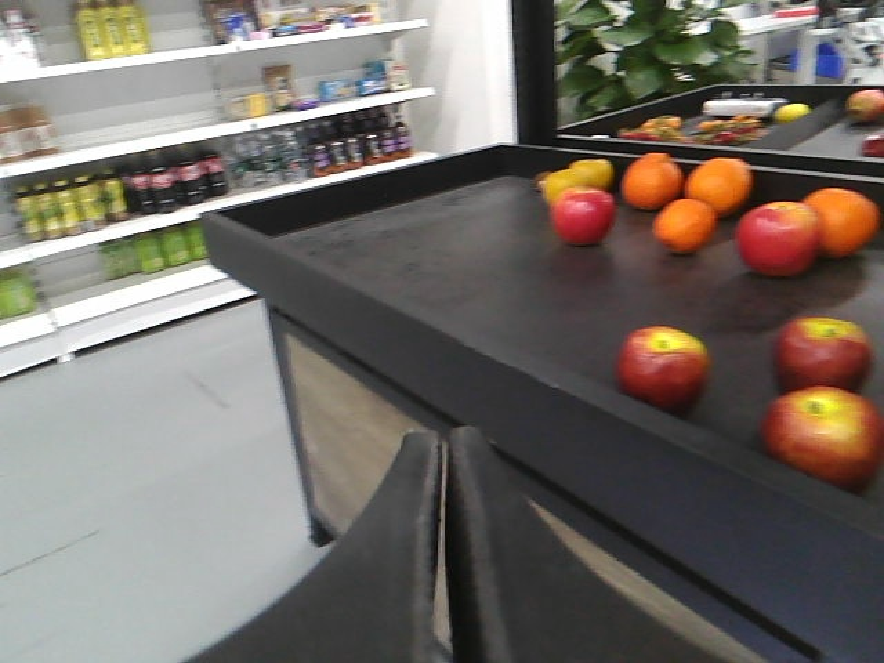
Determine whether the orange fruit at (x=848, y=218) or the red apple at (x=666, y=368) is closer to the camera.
The red apple

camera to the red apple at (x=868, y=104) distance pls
156.1 cm

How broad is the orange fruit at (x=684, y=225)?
7.9 cm

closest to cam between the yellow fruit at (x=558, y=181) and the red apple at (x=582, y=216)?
The red apple

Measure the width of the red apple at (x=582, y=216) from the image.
9.2 cm

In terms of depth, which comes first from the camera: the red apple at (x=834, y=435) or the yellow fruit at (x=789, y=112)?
The red apple

